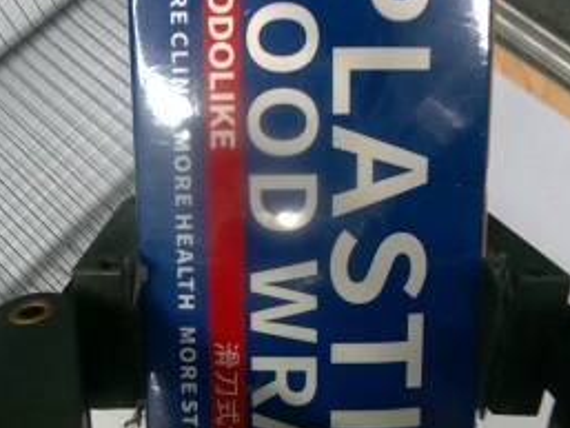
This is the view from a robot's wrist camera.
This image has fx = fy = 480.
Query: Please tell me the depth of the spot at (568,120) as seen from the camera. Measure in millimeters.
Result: Around 377 millimeters
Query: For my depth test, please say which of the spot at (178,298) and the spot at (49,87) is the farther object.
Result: The spot at (49,87)
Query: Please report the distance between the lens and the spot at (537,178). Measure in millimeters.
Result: Around 360 millimeters
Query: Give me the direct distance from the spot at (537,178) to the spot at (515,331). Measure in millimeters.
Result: Around 333 millimeters
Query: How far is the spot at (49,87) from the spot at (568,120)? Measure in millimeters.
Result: Around 396 millimeters
